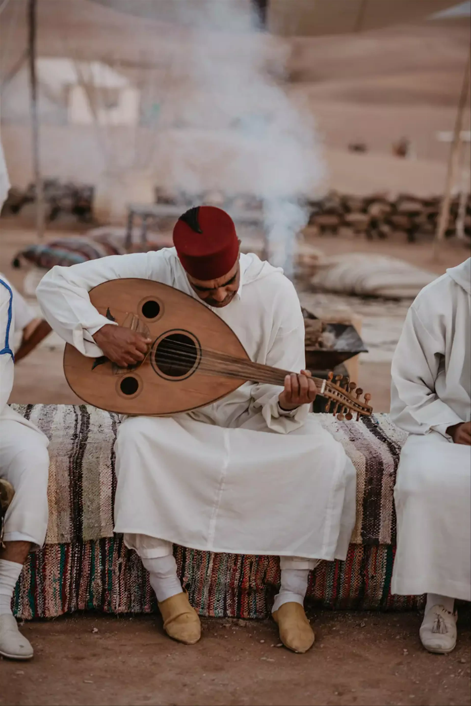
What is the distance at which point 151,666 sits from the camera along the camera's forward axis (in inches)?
118

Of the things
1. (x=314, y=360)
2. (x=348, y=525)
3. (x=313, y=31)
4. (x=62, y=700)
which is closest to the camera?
(x=62, y=700)

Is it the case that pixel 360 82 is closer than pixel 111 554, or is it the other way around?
pixel 111 554

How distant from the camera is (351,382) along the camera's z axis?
10.4 ft

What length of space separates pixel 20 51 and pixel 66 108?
0.61m

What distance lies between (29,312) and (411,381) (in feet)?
10.5

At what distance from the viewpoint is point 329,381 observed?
315 cm

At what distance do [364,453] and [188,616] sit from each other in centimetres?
98

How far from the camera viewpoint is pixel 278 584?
343cm

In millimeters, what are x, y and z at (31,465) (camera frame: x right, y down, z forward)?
(-761, 421, 3162)

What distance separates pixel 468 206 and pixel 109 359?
5.51 metres

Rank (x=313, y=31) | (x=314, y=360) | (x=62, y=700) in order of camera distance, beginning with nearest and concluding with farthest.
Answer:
(x=62, y=700)
(x=314, y=360)
(x=313, y=31)

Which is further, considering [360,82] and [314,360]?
[360,82]

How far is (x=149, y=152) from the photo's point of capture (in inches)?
303

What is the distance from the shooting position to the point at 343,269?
7961 millimetres

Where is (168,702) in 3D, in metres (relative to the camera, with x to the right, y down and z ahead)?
(-0.22, 1.15, 2.79)

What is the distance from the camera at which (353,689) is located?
9.46ft

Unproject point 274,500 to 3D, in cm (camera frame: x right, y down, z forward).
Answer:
(15, 56, 325)

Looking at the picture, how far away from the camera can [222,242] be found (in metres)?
3.24

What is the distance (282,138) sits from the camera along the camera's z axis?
7711 mm

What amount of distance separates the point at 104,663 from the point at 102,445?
0.88m

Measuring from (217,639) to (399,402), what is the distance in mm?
1166

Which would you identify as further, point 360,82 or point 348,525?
point 360,82
